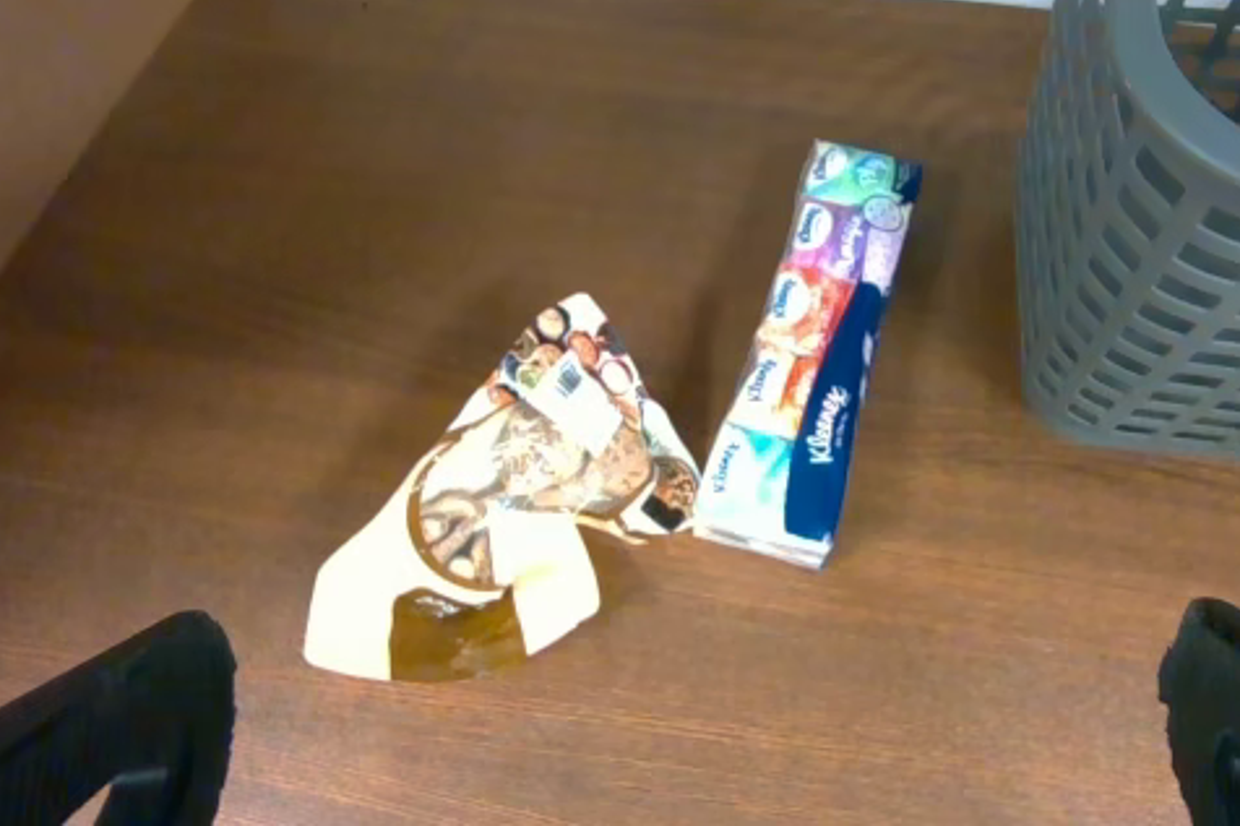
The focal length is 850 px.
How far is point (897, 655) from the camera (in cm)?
45.0
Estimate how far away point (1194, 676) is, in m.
0.094
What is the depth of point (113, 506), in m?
0.489
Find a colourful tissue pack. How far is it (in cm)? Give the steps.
Pixel: (777, 465)
Edges: (756, 336), (867, 366)
Span in the image = sqrt((867 - 756)**2 + (366 - 336)**2) = 115 px
Actual span ~ 6.4 cm
Distance = focal length * actual span / span in the image = 850 * 6.4 / 115 = 47.3 cm
